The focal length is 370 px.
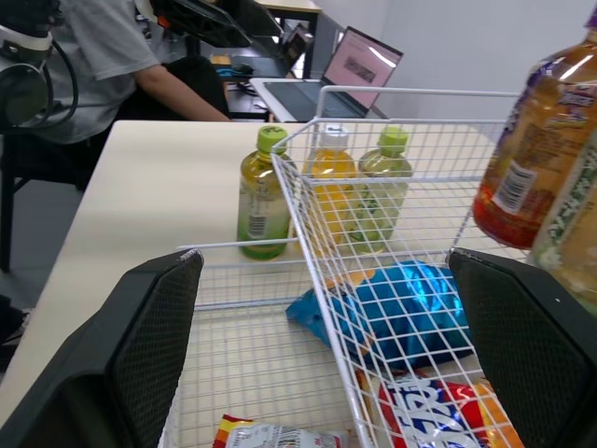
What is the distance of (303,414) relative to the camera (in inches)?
11.09

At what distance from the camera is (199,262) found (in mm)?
98

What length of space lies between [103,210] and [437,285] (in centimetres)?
40.3

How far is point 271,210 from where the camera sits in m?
0.374

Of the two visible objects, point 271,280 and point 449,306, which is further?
point 271,280

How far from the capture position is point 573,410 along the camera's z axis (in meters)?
0.060

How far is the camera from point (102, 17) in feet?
2.723

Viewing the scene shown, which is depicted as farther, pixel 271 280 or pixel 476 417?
pixel 271 280

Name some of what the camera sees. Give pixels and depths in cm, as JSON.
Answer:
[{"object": "seated person", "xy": [104, 48], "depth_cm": 87.1}, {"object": "laptop", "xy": [359, 61], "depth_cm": 111.5}]

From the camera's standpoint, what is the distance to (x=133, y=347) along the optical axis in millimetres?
61

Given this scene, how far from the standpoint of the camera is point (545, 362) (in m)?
0.065

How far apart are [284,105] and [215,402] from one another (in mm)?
940

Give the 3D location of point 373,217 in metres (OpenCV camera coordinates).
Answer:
(0.080, -0.007, 0.400)

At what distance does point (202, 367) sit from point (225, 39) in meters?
0.275

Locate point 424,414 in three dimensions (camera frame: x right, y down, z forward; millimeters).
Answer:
(74, 113, 214)

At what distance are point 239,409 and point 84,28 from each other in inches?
36.79

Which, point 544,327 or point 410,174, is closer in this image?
point 544,327

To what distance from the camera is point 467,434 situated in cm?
19.8
